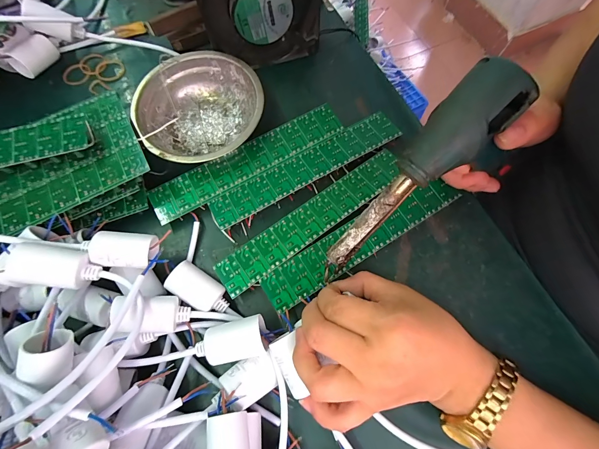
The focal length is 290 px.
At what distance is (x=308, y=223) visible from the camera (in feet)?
0.889

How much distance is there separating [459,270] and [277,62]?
1.004 ft

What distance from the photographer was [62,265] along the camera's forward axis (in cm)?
21.3

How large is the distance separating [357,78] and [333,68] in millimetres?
33

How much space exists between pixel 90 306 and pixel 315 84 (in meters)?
0.317

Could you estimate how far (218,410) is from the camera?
0.198m

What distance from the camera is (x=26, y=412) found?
5.98 inches

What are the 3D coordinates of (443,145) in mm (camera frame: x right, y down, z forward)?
(94, -52, 193)

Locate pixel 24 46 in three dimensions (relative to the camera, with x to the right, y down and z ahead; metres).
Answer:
(-0.296, -0.191, 0.317)

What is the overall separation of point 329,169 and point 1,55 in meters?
0.371

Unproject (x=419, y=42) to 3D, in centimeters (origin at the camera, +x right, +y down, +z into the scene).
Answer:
(58.0, -87.7, 142.0)

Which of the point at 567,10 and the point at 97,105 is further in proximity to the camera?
the point at 567,10

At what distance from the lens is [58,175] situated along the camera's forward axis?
25.7 centimetres

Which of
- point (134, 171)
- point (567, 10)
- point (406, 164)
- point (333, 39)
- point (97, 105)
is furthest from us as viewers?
point (567, 10)

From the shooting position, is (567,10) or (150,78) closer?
(150,78)

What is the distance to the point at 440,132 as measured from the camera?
0.194m

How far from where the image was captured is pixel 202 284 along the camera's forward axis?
0.246 meters

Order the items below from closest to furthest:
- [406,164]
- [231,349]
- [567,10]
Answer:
[406,164], [231,349], [567,10]

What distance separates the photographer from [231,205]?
0.279 metres

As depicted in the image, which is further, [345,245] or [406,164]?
[345,245]

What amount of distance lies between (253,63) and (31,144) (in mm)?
235

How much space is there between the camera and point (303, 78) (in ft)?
1.141

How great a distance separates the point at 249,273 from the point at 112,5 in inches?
16.13
